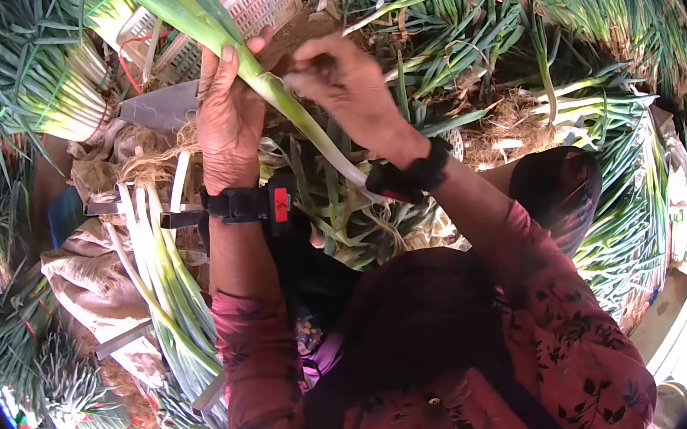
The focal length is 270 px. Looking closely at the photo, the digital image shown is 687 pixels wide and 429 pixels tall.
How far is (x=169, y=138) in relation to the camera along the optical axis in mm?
612

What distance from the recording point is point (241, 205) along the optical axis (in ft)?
0.856

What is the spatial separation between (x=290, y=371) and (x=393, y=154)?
272 mm

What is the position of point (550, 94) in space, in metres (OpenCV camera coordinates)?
(0.640, -0.352, 0.569)

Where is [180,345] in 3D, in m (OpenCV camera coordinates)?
(-0.434, 0.364, 0.555)

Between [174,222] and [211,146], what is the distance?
0.654ft

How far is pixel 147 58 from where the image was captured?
426mm

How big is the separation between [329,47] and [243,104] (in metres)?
0.113

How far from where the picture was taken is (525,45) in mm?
720

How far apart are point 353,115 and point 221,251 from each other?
0.635ft

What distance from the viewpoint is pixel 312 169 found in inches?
27.56

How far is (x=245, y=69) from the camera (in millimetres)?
227

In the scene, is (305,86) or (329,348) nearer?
(305,86)

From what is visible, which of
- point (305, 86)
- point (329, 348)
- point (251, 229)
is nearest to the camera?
point (305, 86)

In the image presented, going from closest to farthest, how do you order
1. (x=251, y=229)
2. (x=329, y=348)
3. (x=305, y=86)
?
(x=305, y=86) → (x=251, y=229) → (x=329, y=348)

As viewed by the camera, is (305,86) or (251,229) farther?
(251,229)

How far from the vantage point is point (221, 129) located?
228 millimetres

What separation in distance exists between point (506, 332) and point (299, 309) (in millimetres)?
265

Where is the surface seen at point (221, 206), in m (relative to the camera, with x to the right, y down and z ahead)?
(-0.129, -0.007, 0.259)

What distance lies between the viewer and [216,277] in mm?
273

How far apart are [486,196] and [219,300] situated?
12.42 inches

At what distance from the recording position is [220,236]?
26.2 centimetres
